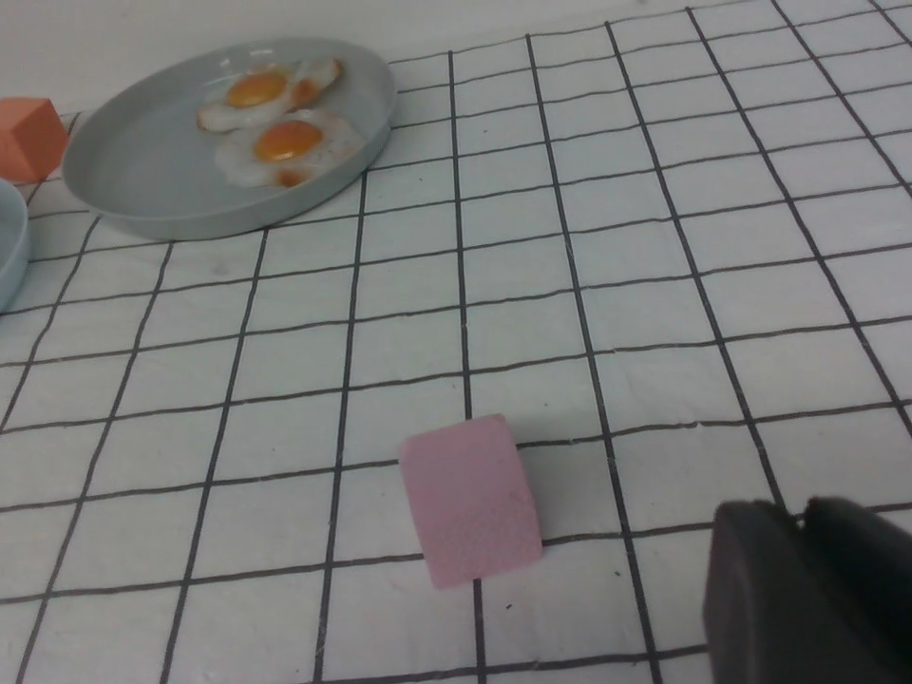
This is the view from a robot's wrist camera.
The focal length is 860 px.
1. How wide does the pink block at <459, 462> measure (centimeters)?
3.4 cm
